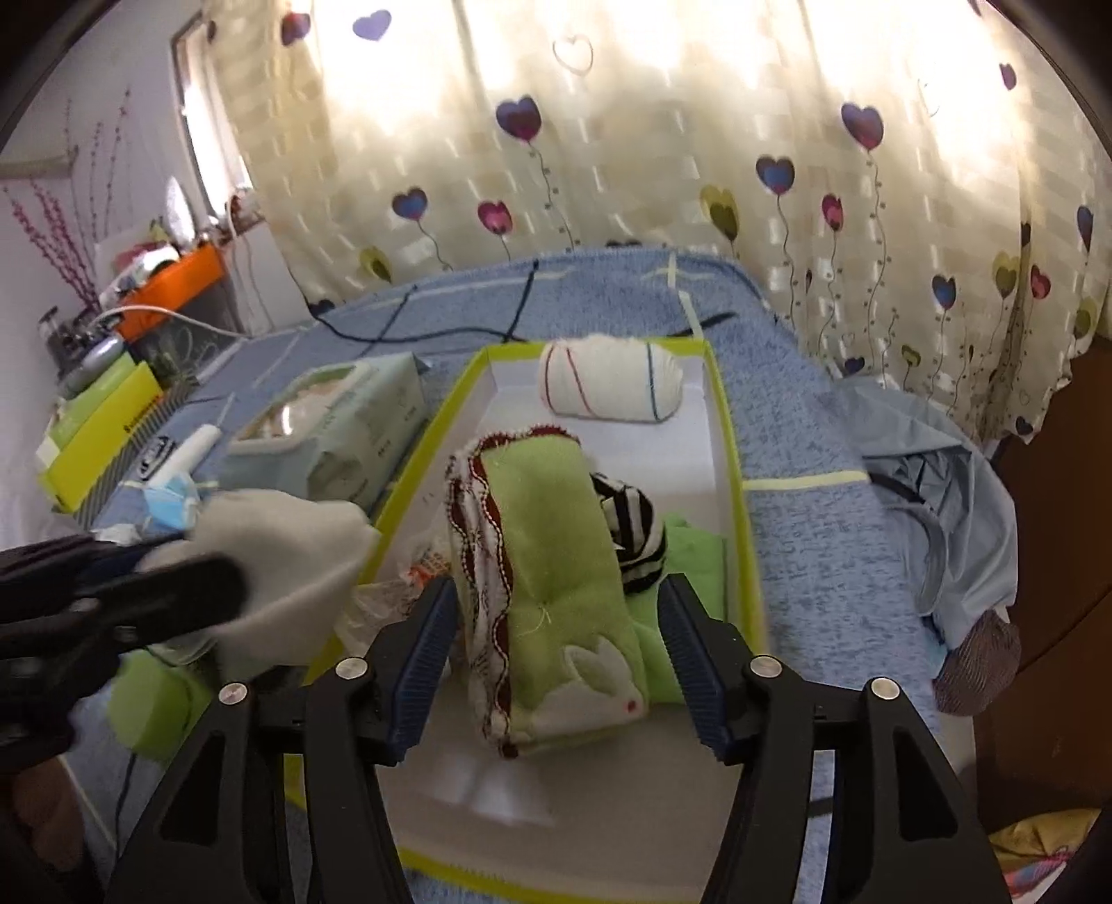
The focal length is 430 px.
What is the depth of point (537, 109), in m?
0.37
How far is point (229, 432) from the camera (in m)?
0.35
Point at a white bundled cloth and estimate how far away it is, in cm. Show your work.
Location: (604, 377)
Endpoints: (539, 371), (681, 384)
Size in the image = √((681 - 539)² + (384 - 371)²) = 143 px
True size ≈ 8.0 cm
Distance = focal length · true size / size in the image = 430 · 8.0 / 143 = 24.1 cm
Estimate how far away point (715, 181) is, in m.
0.39
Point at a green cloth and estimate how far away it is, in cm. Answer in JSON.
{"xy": [569, 607], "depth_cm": 12.5}
